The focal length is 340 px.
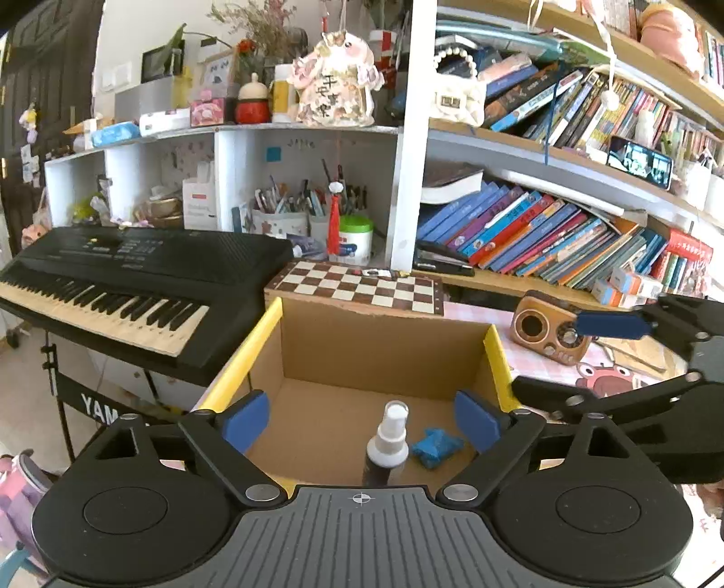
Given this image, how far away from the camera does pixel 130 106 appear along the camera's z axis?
739mm

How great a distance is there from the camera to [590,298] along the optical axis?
0.64 meters

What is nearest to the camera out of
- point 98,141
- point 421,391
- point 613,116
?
point 421,391

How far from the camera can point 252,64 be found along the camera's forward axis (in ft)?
2.06

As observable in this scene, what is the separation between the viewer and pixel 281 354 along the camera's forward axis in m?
0.40

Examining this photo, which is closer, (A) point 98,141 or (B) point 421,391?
(B) point 421,391

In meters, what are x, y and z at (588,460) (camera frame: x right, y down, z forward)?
(0.053, 0.035, 0.062)

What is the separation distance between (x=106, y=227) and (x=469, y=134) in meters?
0.93

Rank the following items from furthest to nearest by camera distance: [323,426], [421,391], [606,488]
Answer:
[421,391] > [323,426] > [606,488]

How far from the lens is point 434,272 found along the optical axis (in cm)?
66.1

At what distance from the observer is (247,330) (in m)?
0.51

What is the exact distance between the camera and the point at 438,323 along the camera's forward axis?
1.163 feet

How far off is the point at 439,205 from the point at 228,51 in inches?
27.68

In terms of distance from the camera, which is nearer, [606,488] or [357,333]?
[606,488]

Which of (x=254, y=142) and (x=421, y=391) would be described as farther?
(x=254, y=142)

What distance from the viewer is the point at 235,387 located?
261mm

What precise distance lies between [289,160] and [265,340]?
2.271 feet

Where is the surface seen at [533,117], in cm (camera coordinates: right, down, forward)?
(34.1, -39.1, 53.2)

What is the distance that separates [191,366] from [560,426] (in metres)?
0.44

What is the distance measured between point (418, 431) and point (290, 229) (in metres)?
0.59

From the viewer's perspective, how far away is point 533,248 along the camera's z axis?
65.5 cm

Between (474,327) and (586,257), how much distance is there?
0.50 m

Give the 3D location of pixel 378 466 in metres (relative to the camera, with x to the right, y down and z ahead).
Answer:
(0.011, 0.120, 0.244)
